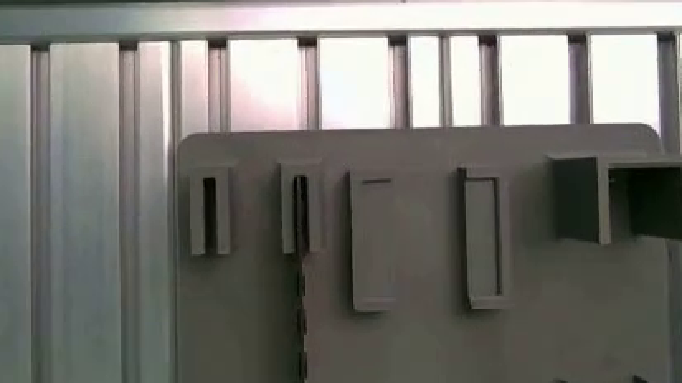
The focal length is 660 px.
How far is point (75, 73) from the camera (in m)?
0.288
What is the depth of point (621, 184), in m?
0.278
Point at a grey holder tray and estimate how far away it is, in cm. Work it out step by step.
Location: (487, 269)
Edge pixels: (177, 341), (668, 330)
Apparent size = √((668 − 177)² + (341 − 330)²) = 491 px
Real size ≈ 21.0 cm
Depth = focal length × real size ÷ apparent size = 660 × 21.0 ÷ 491 = 28.2 cm
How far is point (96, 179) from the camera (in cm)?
28.6
